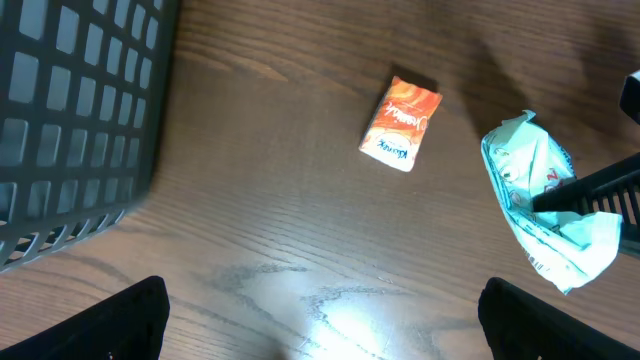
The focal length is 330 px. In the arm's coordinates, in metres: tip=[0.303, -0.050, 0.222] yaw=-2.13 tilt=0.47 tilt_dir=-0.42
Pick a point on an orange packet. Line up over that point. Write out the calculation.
Orange packet: at (392, 140)
Where the gripper would land: (337, 215)
Offset right in the image ≈ 0.048 m
Offset up in the image ≈ 0.071 m
Image right, in the arm's axes = (cos(yaw), sin(yaw)) = (cos(-2.13), sin(-2.13)) = (-0.531, -0.848)
Image up, in the arm's axes = (-sin(yaw), cos(yaw)) = (0.848, -0.531)
Move = offset right × image right + offset up × image up = 0.048 × (-0.531, -0.848) + 0.071 × (0.848, -0.531) = (0.035, -0.078) m
Target = tip + move = (0.303, -0.050) + (0.035, -0.078) = (0.338, -0.128) m
Distance to move = √(0.035² + (-0.078)²) = 0.085 m
Lined up already (within 0.02 m)? 0.085 ≥ 0.02, so no
